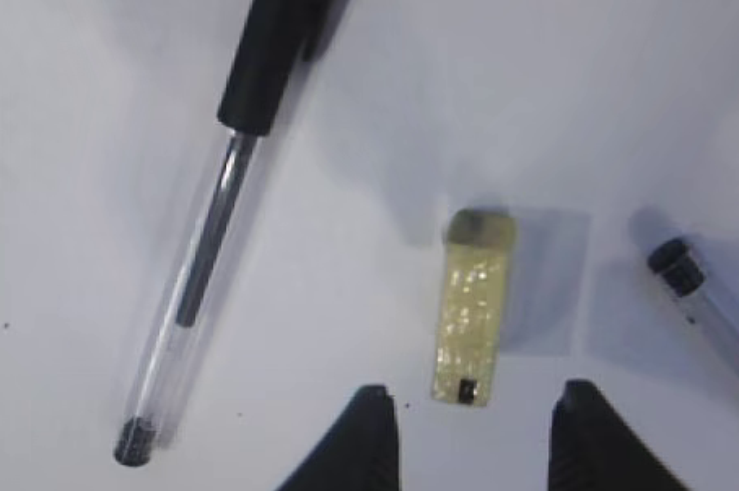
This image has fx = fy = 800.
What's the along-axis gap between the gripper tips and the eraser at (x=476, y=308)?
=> 0.026 m
